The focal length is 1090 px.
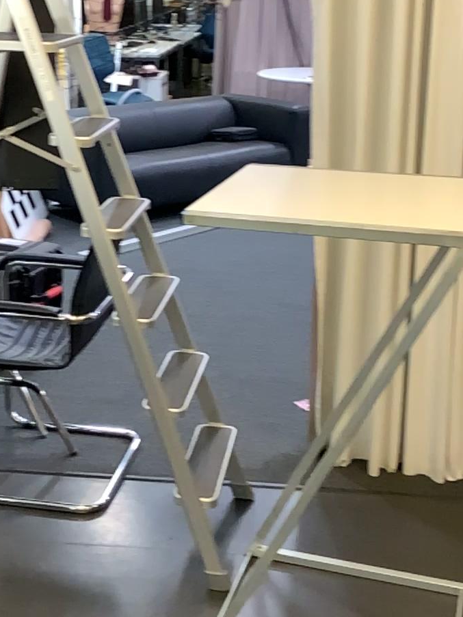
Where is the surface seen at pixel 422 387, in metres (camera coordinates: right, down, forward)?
(0.59, 0.24, 3.49)

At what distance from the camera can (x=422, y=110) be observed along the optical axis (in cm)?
327

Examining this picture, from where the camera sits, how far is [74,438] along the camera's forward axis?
3.76m

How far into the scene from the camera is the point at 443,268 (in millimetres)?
2204

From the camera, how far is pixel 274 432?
157 inches

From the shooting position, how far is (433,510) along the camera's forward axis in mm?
3363

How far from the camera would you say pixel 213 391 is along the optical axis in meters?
4.35

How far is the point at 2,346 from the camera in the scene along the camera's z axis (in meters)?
3.61

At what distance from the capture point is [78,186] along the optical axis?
9.12ft

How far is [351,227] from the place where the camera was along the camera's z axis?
2214mm

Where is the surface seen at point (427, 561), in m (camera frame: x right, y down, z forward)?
(0.52, 0.68, 3.08)
